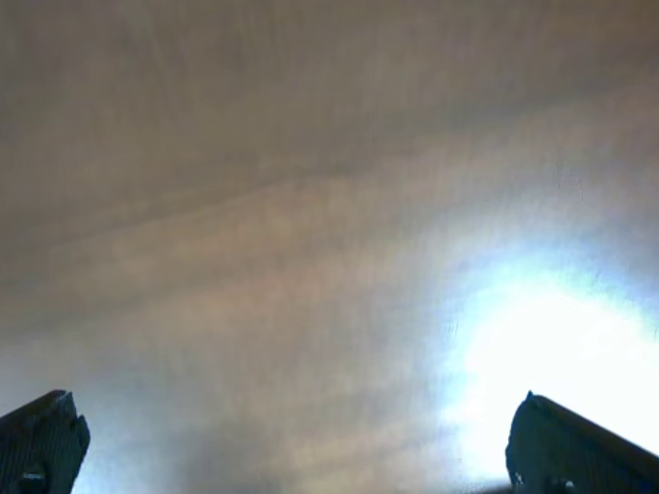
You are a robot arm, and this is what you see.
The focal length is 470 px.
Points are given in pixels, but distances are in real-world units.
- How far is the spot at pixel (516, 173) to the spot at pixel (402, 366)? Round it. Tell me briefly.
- It comes to 19 centimeters.
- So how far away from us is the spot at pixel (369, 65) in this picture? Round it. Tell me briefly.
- About 37 centimeters from the camera.
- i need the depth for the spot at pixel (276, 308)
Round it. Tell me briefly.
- Depth: 40 centimeters.
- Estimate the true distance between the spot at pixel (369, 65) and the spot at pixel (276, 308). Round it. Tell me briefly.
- Approximately 21 centimeters.
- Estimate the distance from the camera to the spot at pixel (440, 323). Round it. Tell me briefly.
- 40 centimeters.
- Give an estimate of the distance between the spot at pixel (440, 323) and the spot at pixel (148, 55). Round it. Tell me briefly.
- They're about 33 centimeters apart.
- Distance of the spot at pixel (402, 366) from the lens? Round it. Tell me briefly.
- 41 centimeters from the camera.
